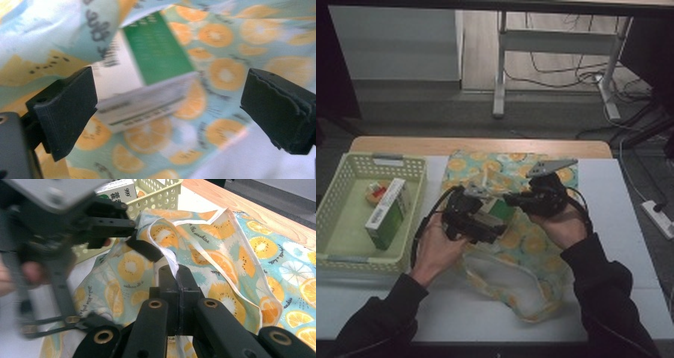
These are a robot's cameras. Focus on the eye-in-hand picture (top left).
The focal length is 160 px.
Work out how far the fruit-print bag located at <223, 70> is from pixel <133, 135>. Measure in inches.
roughly 5.4 in
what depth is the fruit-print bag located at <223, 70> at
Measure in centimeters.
roughly 20.6 cm
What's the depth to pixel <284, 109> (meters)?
roughly 0.067 m
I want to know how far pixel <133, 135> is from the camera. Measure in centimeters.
roughly 16.8 cm
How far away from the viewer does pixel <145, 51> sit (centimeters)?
roughly 12.3 cm
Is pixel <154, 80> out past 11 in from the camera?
no
